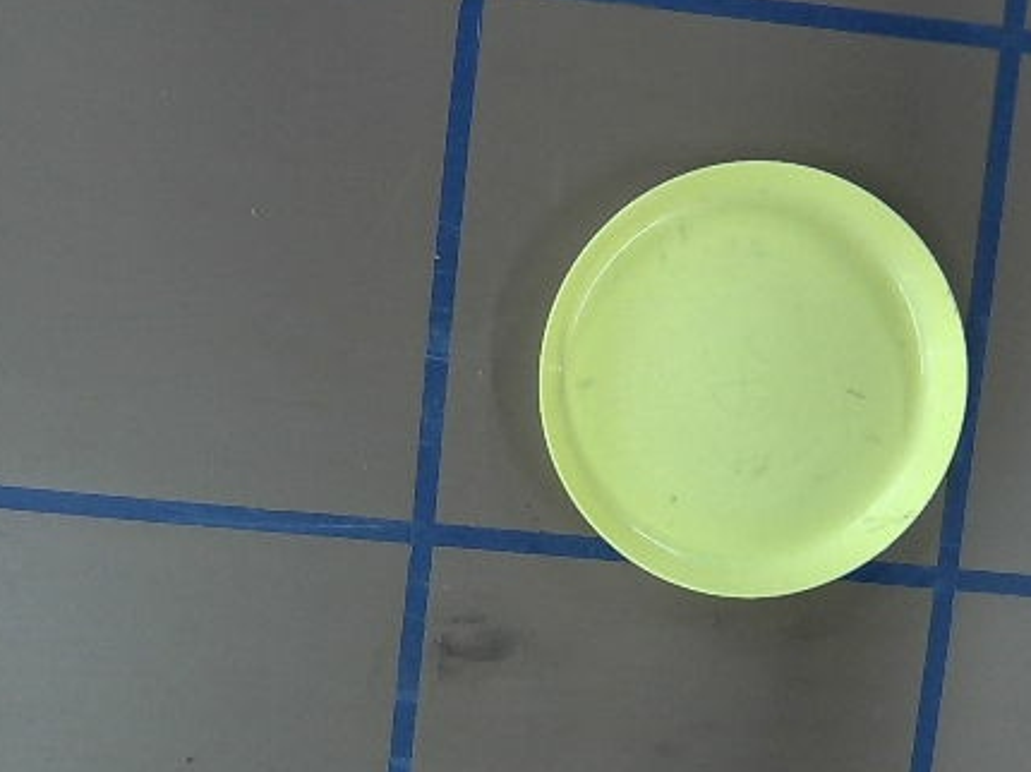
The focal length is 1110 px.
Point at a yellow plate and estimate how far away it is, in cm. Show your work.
Location: (751, 377)
Endpoints: (754, 161), (754, 598)
Apparent span = 598 - 161 = 437 px
Real span: about 18.5 cm
Depth = focal length * real span / apparent span = 1110 * 18.5 / 437 = 47.0 cm
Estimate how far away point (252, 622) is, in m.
0.484
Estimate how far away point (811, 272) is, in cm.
47.9
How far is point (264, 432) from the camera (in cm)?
47.7
